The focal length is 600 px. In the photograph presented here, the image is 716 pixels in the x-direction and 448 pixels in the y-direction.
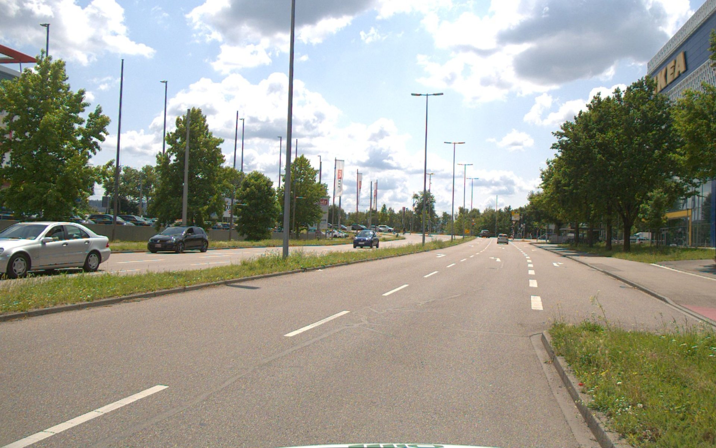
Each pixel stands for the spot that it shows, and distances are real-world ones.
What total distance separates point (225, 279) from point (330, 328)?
5810 mm

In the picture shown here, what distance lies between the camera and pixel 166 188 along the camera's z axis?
4742 cm

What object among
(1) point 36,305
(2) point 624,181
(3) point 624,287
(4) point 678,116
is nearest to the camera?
(1) point 36,305

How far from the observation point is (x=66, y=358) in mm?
6515

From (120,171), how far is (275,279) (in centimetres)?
2716

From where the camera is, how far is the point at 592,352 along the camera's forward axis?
6.70 metres

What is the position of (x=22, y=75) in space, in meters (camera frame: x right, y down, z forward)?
(-18.51, -7.45, 32.64)

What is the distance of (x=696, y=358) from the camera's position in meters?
6.76

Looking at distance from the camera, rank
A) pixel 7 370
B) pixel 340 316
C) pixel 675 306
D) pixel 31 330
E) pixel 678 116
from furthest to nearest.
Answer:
pixel 678 116, pixel 675 306, pixel 340 316, pixel 31 330, pixel 7 370

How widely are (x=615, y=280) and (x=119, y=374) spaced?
2091cm

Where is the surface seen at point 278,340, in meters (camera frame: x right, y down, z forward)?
(-1.16, 1.54, 8.12)

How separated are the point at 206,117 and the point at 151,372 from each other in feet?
153

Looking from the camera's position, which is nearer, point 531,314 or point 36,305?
point 36,305

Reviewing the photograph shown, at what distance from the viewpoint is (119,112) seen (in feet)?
128

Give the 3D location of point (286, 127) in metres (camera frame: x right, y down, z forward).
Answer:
(-2.58, -2.96, 20.12)

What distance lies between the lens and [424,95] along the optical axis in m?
49.4

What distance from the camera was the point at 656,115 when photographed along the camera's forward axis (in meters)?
52.5

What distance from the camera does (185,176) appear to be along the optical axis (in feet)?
151

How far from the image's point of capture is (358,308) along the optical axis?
11.7 metres

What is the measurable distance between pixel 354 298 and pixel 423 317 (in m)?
2.59

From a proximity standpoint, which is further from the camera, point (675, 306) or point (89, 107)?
point (89, 107)

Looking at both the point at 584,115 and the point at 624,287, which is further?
the point at 584,115

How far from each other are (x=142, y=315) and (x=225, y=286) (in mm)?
4379
